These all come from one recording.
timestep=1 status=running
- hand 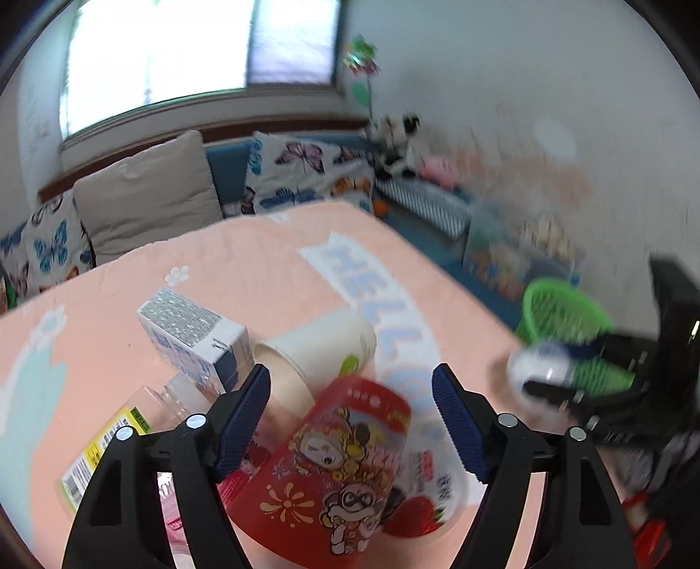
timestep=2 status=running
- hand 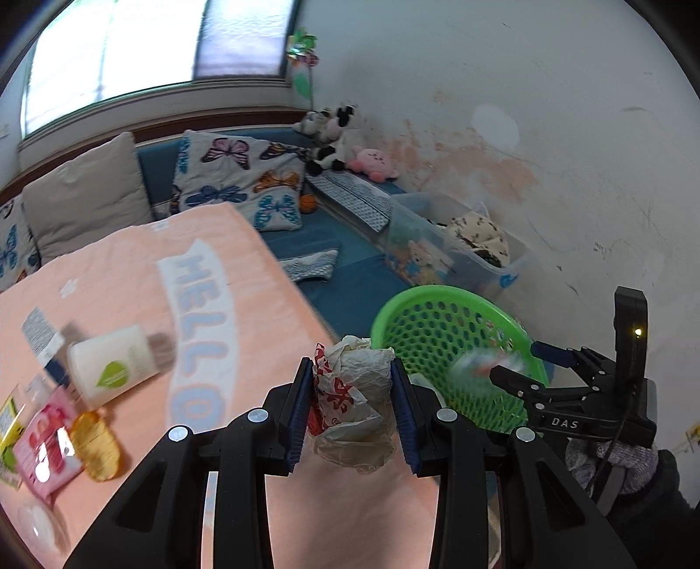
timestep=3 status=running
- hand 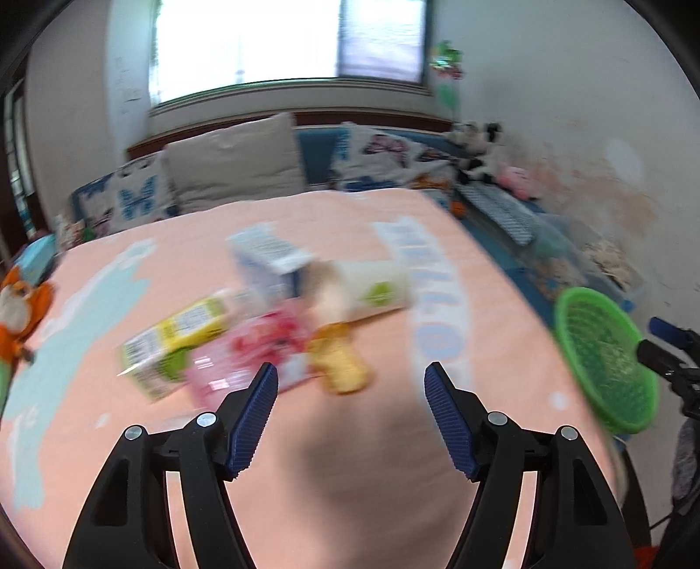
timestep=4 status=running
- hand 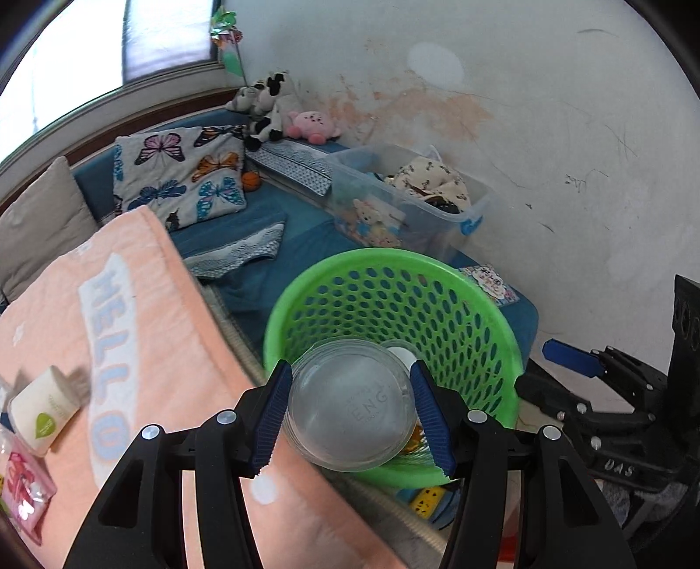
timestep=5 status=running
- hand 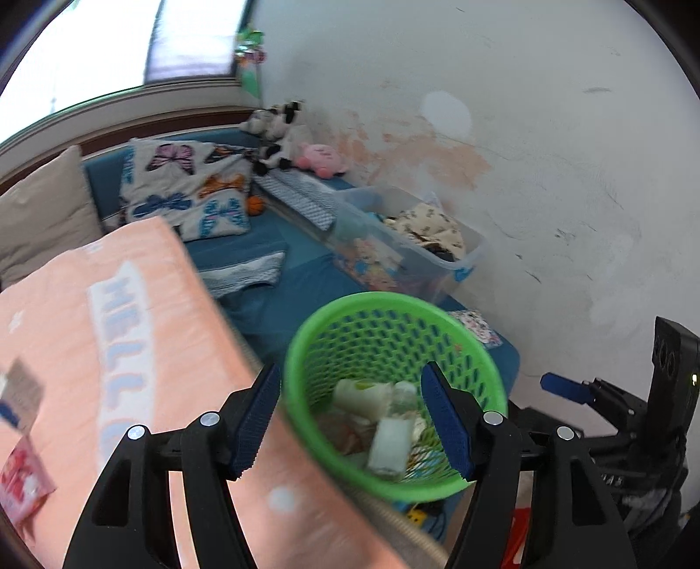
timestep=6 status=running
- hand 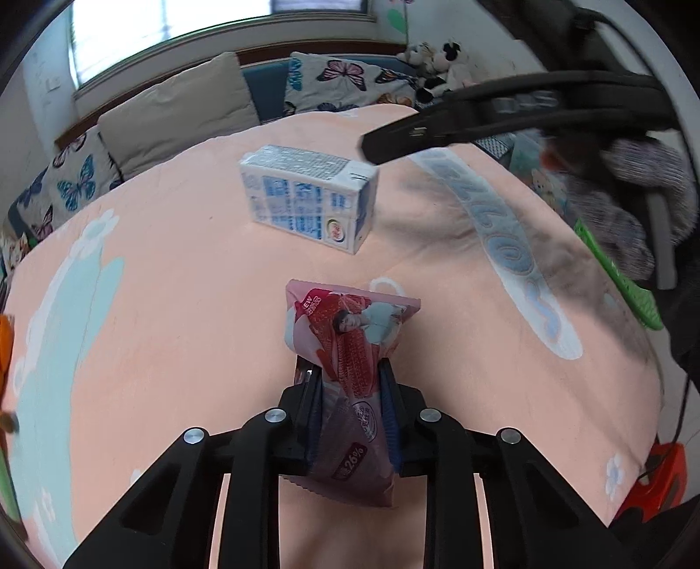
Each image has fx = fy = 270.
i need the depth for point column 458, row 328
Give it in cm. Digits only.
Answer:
18.5
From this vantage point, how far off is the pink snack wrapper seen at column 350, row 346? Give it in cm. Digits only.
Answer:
10.9
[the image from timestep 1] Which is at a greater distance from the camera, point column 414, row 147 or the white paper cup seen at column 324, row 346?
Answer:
point column 414, row 147
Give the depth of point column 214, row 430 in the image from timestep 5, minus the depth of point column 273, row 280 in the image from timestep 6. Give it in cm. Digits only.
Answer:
-13.7
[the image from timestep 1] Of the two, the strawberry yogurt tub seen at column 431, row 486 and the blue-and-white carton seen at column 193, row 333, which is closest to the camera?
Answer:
strawberry yogurt tub
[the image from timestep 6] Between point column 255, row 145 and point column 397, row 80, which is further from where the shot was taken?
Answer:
point column 397, row 80
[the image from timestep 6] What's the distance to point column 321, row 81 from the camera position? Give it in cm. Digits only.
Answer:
81.1
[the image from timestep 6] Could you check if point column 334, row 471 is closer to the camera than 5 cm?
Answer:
no
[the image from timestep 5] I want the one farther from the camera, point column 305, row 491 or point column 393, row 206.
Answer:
point column 393, row 206
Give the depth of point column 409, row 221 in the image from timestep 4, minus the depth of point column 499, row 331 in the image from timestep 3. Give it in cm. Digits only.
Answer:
35.8
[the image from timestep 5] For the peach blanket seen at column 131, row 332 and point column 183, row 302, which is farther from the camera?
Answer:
point column 183, row 302
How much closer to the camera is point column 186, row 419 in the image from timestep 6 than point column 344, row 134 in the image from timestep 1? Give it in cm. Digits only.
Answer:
108.2
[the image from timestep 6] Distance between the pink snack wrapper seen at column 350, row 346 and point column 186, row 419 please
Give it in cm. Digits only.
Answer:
12.9
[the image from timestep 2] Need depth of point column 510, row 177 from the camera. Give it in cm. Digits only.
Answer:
72.6
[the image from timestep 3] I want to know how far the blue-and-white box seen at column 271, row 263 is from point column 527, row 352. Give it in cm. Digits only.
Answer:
29.6
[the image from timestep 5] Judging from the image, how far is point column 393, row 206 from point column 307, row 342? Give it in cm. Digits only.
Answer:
81.7
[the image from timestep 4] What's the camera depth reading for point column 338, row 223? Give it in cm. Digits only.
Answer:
84.9
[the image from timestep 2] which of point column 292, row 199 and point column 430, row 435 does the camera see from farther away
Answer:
point column 292, row 199
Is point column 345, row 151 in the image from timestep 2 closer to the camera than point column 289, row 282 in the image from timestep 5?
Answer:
no
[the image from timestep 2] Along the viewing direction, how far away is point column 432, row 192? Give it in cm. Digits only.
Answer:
98.3
